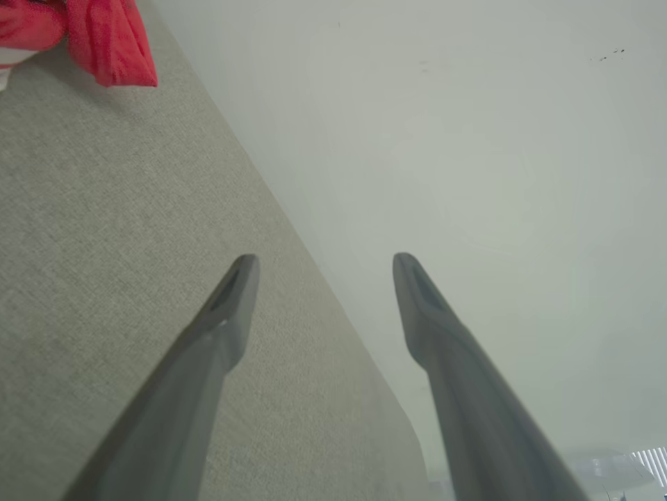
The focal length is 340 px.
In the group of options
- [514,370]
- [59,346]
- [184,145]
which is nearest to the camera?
[59,346]

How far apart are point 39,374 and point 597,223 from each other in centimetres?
80.9

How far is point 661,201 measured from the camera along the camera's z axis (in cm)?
59.9

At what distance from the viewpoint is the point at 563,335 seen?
784 mm

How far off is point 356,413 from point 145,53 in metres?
0.43

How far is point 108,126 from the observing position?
225 mm

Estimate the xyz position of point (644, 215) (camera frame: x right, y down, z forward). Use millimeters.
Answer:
(593, -66, 616)

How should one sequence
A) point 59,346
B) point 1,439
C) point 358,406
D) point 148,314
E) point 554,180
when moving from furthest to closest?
point 554,180 → point 358,406 → point 148,314 → point 59,346 → point 1,439

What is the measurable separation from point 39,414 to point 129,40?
0.20m

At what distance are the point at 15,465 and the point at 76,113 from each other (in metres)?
0.19

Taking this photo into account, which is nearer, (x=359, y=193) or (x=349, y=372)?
(x=349, y=372)

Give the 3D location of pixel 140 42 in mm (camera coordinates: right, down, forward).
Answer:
(-118, -127, 201)

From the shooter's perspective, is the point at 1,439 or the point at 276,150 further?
the point at 276,150

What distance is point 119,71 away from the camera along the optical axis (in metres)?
0.20

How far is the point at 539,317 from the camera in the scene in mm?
761

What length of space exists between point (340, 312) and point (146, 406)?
46.6 cm

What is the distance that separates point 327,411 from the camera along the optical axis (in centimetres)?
36.7

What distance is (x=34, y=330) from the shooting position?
153 mm

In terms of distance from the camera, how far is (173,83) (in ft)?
1.05

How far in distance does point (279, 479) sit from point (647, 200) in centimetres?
76.2

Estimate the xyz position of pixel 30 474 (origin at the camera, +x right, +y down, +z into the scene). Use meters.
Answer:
(-0.127, 0.094, 0.137)

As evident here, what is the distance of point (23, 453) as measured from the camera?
13.7 cm

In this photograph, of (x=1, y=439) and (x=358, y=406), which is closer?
(x=1, y=439)
